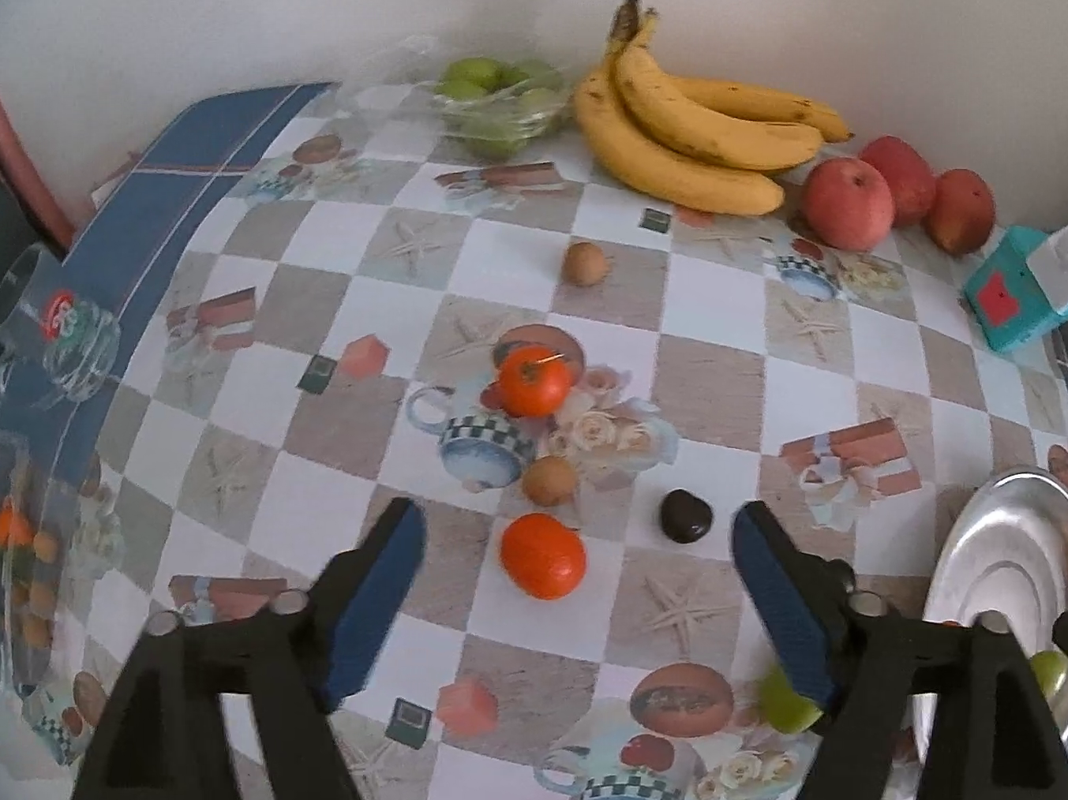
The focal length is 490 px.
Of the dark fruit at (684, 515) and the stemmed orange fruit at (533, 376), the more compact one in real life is the dark fruit.
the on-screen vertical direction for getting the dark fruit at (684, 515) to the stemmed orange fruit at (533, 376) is up
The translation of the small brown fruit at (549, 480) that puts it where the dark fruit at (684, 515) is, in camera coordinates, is 2.5 in to the right, 0.7 in down and 0.1 in back.
